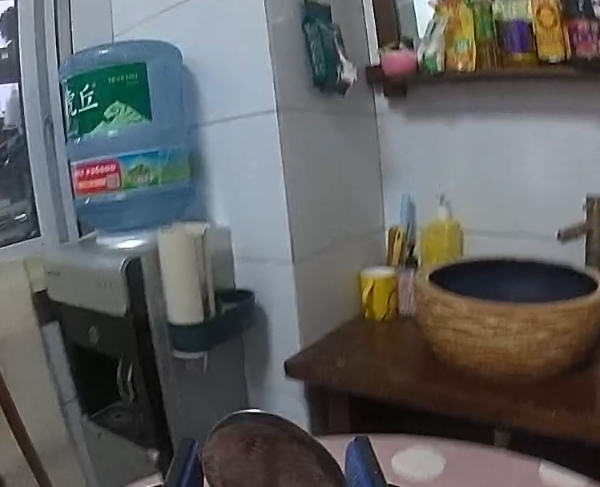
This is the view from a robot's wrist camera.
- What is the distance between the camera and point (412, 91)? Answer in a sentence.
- It's 118.1 centimetres away.
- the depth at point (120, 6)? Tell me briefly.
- Somewhere near 113.4 centimetres.
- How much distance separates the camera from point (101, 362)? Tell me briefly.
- 101.7 centimetres.
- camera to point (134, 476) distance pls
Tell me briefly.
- Approximately 98.2 centimetres.
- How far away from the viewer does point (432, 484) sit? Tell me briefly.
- 53.3 centimetres from the camera.
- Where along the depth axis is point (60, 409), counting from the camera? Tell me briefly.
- Roughly 105.2 centimetres from the viewpoint.
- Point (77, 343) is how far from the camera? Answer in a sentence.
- The depth is 100.6 centimetres.
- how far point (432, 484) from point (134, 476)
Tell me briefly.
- Just about 74.4 centimetres.
